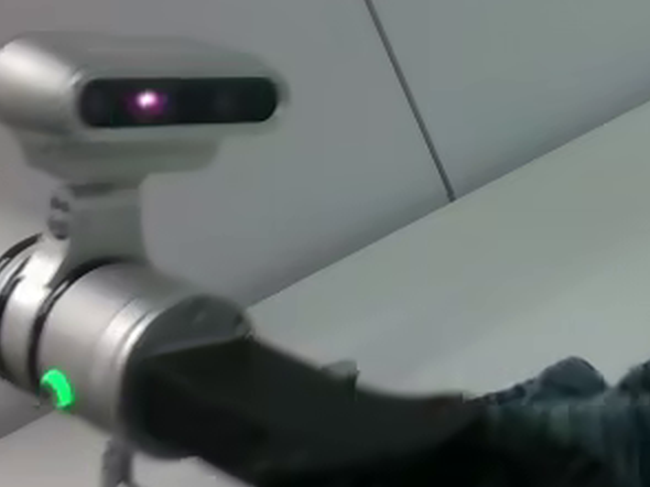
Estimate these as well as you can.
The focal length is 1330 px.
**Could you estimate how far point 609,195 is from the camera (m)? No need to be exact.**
It's 0.81 m away.

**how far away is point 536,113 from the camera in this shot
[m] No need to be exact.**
0.93 m.

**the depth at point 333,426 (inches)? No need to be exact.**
16 in from the camera.

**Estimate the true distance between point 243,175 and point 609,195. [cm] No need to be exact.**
approx 24 cm

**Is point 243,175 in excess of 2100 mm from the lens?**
nope

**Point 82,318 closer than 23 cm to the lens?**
nope

